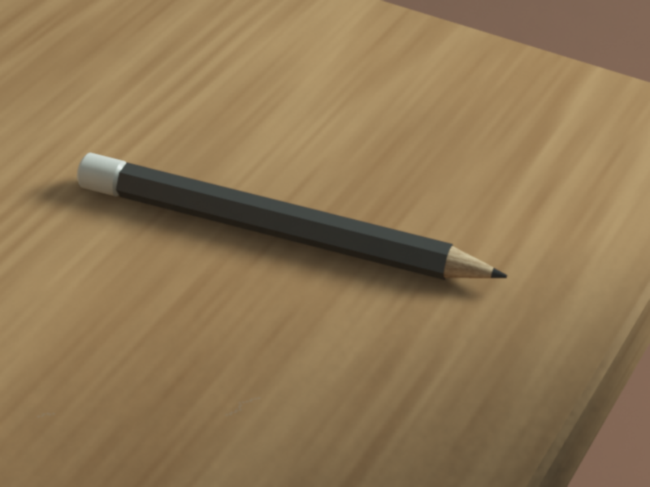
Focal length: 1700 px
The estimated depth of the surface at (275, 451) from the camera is 40.1 cm.
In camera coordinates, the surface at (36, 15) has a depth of 54.8 cm.
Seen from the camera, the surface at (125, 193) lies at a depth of 46.9 cm.
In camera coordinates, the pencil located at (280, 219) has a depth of 45.7 cm.
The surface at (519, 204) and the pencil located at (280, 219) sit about 7.1 cm from each other.
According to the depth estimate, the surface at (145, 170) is 46.9 cm from the camera.
